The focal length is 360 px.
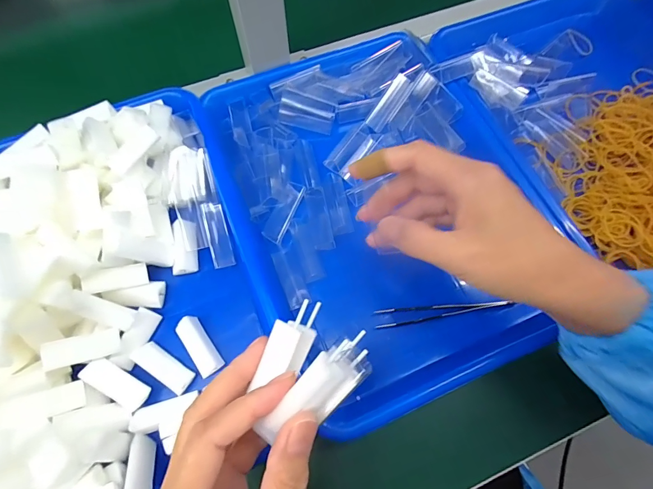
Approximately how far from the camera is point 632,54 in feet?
1.357

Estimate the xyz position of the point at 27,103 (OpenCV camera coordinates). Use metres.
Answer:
(-0.790, -0.373, 0.956)

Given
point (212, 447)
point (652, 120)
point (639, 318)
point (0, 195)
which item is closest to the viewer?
point (212, 447)

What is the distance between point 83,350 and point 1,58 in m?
1.025

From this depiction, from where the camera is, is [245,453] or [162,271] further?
[162,271]

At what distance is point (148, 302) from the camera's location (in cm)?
29.0

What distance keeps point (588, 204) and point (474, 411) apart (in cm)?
21.2

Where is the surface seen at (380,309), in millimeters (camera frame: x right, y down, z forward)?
(44, 53, 291)

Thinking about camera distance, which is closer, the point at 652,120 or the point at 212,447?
the point at 212,447

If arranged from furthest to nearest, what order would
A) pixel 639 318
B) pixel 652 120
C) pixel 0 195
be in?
pixel 652 120 > pixel 0 195 > pixel 639 318

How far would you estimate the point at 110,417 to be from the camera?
245 mm

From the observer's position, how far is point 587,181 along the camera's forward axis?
0.336 meters

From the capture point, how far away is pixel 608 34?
0.428m

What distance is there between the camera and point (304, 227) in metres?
0.315

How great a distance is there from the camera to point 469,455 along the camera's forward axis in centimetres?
32.0

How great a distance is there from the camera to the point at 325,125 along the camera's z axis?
357mm

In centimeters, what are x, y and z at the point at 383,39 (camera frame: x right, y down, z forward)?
(5.8, -20.9, 36.8)

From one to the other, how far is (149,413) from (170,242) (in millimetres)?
131

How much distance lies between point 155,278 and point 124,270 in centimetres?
2.5

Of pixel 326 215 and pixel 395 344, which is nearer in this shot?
pixel 395 344

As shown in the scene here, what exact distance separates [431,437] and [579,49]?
17.28 inches

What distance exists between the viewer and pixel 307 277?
0.299 meters

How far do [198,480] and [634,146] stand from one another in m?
0.433
